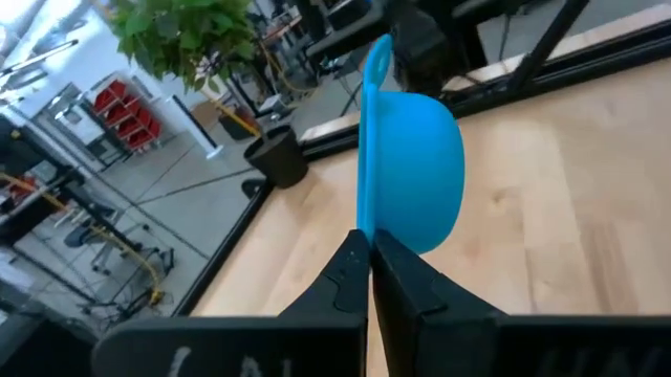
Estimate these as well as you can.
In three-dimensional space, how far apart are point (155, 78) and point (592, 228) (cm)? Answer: Estimated: 65.1 centimetres.
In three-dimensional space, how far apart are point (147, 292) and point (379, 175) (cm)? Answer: Estimated: 295.7 centimetres.
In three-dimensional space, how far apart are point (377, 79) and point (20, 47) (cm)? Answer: Estimated: 649.5 centimetres.
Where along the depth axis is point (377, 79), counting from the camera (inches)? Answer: Roughly 5.0 inches.
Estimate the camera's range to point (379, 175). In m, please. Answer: 0.112 metres, roughly.
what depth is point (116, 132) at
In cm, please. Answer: Approximately 535.0 centimetres.
